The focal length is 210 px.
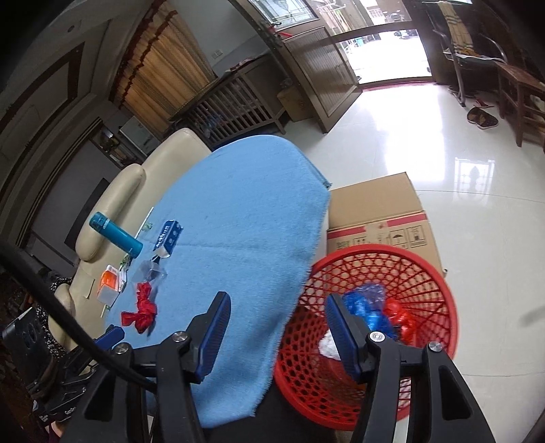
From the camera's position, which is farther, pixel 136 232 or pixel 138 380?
pixel 136 232

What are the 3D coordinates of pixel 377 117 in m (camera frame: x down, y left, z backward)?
(-1.021, -0.845, -1.363)

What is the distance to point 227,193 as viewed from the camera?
1.572 feet

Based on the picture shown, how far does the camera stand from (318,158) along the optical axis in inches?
56.53

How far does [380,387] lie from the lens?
49 mm

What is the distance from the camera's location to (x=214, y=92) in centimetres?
175.0

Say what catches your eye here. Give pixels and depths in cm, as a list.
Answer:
- red basket (426,273): 21.0 cm

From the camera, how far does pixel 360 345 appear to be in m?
0.07

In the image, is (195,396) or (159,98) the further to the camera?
(159,98)

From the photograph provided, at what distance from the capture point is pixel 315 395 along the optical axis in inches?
8.96

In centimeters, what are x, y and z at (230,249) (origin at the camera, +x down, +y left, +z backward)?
(1.5, 7.7, -34.9)

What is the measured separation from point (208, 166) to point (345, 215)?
0.51 m

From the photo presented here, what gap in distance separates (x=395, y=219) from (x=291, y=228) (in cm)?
26.4

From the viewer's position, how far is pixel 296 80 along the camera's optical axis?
1.24 m

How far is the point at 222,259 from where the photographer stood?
1.138 feet

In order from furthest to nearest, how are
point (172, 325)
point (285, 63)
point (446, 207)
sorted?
point (285, 63)
point (446, 207)
point (172, 325)

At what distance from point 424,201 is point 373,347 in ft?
3.37

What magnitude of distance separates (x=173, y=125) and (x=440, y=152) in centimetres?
394.0
